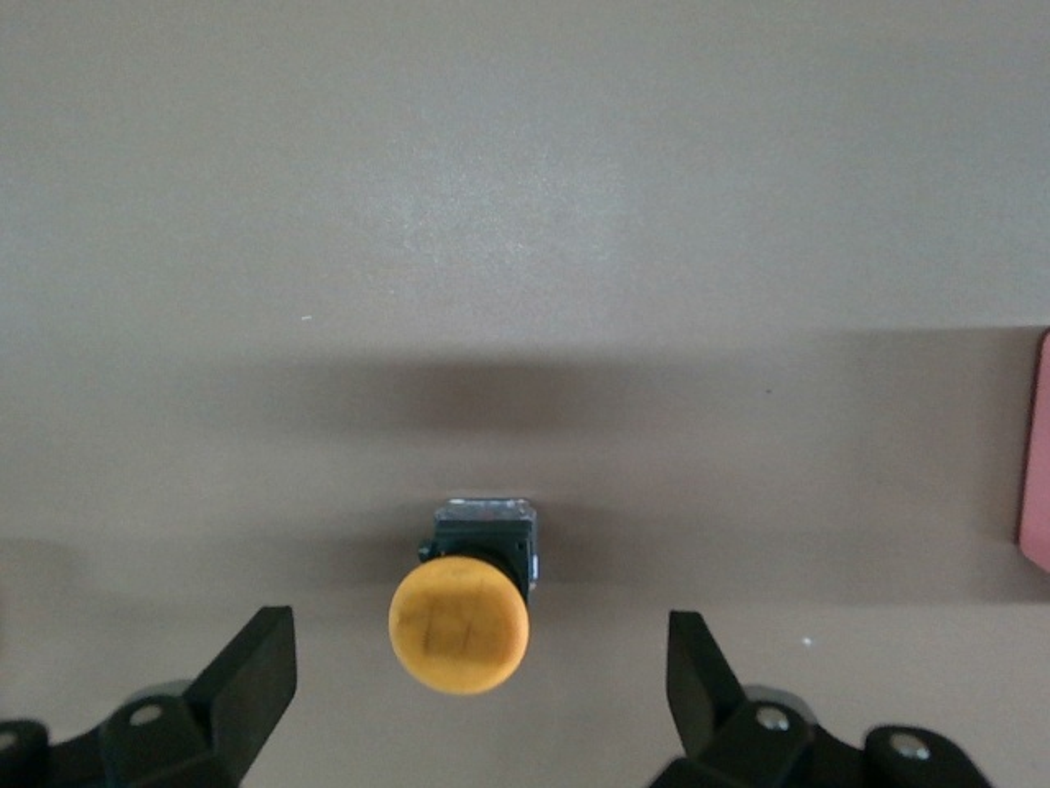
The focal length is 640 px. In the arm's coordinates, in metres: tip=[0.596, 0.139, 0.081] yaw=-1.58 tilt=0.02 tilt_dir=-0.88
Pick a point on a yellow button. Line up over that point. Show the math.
Yellow button: pixel (456, 611)
Spot straight below the gripper: (488, 613)
Offset right in the picture ≈ -0.008 m
Offset up in the picture ≈ 0.001 m
Picture right, in the arm's axes = (cos(yaw), sin(yaw)) = (cos(-1.58), sin(-1.58)) = (-0.009, -1.000)
Picture up, in the arm's axes = (-sin(yaw), cos(yaw)) = (1.000, -0.009)
Move = offset right × picture right + offset up × picture up = -0.008 × (-0.009, -1.000) + 0.001 × (1.000, -0.009) = (0.001, 0.008) m
New position = tip + move = (0.596, 0.139) + (0.001, 0.008) = (0.597, 0.147) m
Distance to move = √(0.001² + 0.008²) = 0.008 m
Lined up before moving (within 0.02 m)? 0.008 < 0.02, so yes
